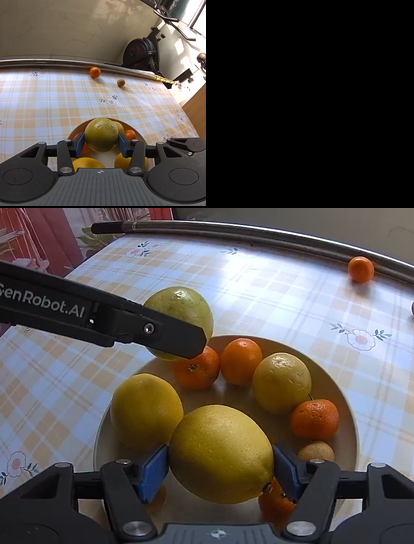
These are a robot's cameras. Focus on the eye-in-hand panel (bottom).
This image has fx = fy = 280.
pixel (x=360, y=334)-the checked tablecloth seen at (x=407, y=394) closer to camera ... checked tablecloth seen at (x=407, y=394)
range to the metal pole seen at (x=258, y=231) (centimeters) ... 38.1
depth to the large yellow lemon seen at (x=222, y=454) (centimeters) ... 10.9
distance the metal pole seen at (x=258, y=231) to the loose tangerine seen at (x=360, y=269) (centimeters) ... 17.2
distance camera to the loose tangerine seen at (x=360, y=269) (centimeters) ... 28.4
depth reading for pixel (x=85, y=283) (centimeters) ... 40.8
